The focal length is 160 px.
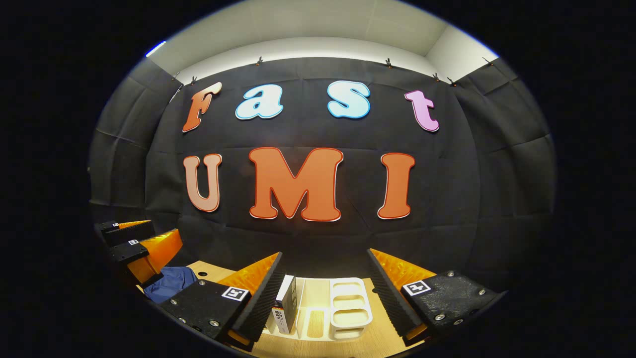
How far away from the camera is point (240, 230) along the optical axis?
618 millimetres

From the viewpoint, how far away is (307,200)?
1.925 feet

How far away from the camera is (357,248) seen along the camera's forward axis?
0.608 m

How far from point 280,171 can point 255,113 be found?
0.323 m

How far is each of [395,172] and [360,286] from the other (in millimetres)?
478

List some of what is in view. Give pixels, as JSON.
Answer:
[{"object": "wooden tabletop", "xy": [342, 346]}]

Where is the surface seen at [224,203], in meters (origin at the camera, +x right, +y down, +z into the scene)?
(-0.418, 0.100, 0.612)

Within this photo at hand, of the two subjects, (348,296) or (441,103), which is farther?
(441,103)

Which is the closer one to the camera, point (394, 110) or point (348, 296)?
point (348, 296)

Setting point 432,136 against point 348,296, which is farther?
point 432,136

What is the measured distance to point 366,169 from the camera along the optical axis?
578 millimetres

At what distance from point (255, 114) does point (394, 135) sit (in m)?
0.600

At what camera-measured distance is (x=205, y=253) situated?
0.626 metres

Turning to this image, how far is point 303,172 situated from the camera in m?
0.579

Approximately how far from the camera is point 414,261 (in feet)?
1.960

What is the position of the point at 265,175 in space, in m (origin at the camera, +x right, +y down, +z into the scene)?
(-0.206, -0.034, 0.584)

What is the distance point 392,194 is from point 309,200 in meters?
0.323

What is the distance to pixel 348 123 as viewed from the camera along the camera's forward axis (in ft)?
1.921
